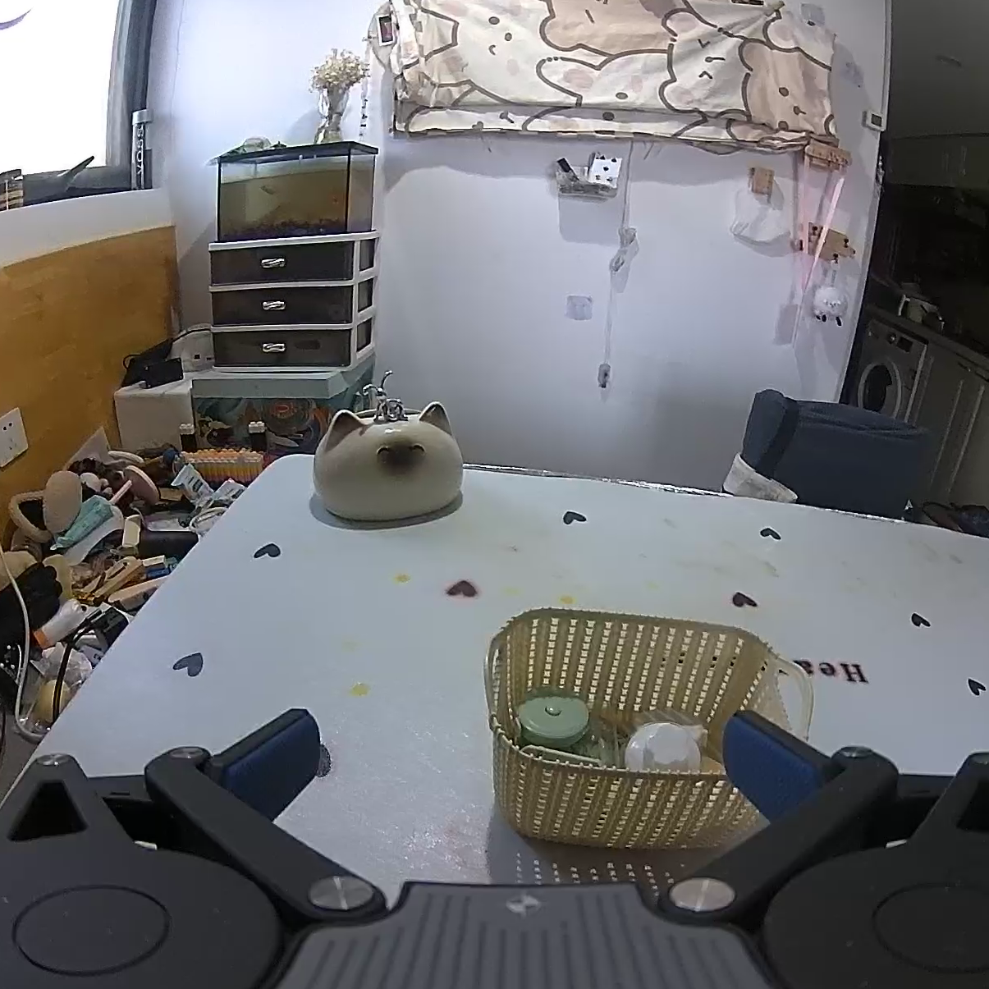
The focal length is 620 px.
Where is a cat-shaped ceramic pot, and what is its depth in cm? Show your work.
Pixel: (379, 468)
Edge pixels: (314, 474), (458, 450)
Span in the image = √((458 − 314)² + (474 − 450)²) = 146 px
True span ≈ 17.2 cm
Distance from the camera = focal length × true span / span in the image = 620 × 17.2 / 146 = 73.0 cm
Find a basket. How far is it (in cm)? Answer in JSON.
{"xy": [625, 664], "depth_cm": 44.9}
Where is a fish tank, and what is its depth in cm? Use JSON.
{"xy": [315, 190], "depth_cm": 103.3}
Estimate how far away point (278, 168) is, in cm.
101.0
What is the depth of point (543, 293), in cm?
131.8
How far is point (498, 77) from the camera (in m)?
0.995
